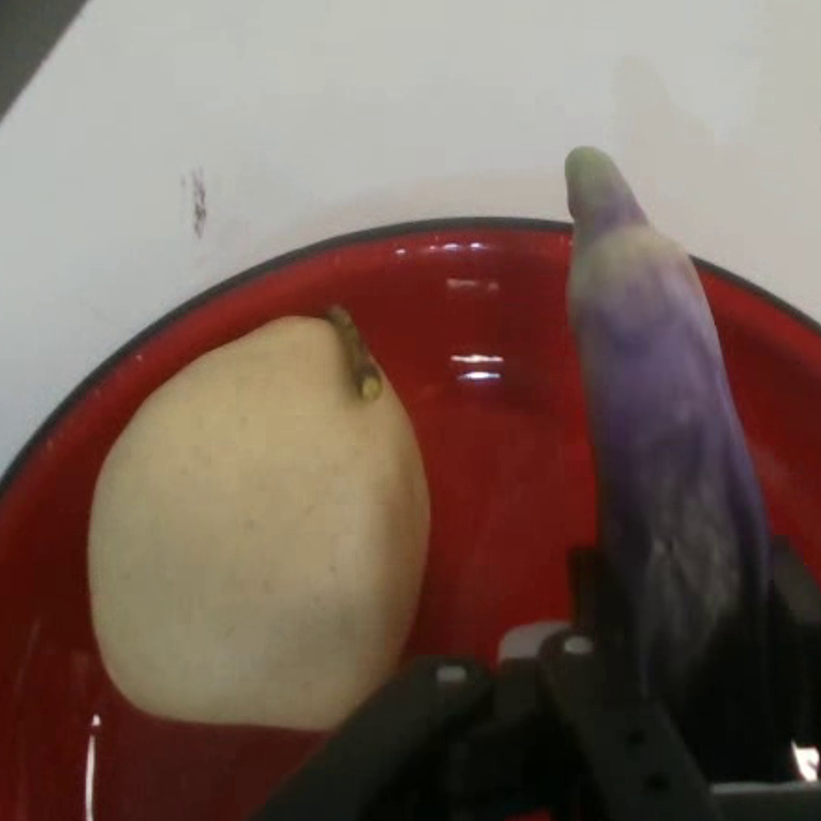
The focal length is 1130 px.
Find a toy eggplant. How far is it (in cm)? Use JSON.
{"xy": [674, 464], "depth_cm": 16.0}
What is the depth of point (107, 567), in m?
0.219
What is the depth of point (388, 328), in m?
0.270
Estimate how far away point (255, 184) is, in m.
0.301
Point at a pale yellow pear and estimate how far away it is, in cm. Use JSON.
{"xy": [260, 528], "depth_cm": 21.7}
